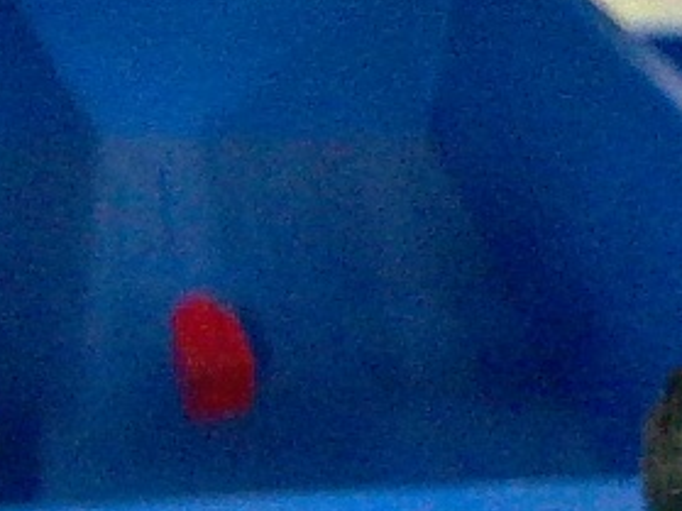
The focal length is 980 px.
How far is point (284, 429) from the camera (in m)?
0.46
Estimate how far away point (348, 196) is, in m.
0.62
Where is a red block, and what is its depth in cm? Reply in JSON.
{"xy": [211, 358], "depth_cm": 45.0}
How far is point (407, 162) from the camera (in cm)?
65.9
